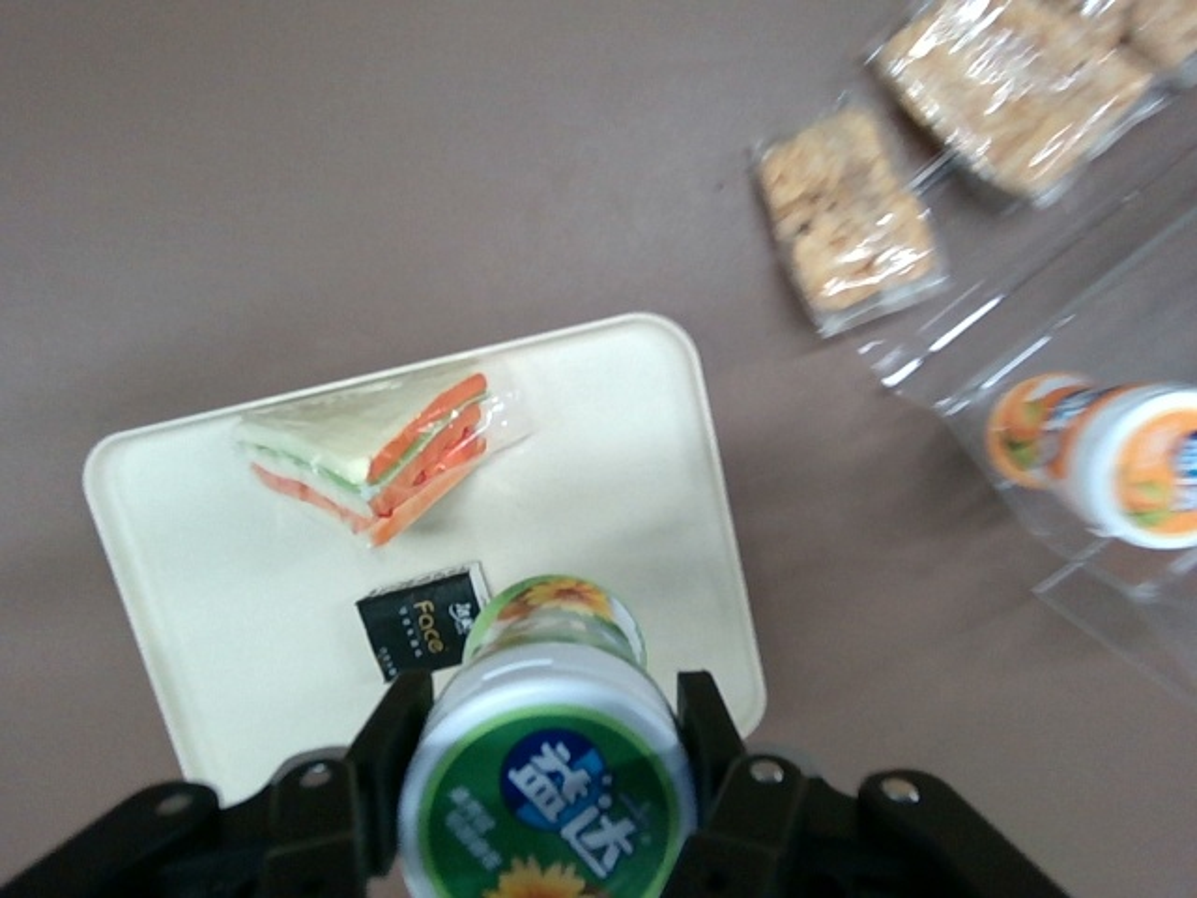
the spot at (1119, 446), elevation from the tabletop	17.1 centimeters
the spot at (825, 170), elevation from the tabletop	3.3 centimeters
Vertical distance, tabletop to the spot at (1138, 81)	5.6 centimeters
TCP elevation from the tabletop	27.3 centimeters
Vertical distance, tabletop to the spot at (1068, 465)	15.7 centimeters
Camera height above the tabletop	41.6 centimeters
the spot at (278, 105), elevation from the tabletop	0.0 centimeters
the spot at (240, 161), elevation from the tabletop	0.0 centimeters
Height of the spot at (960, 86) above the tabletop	3.1 centimeters
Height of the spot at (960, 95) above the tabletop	3.1 centimeters
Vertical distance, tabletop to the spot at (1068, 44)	4.4 centimeters
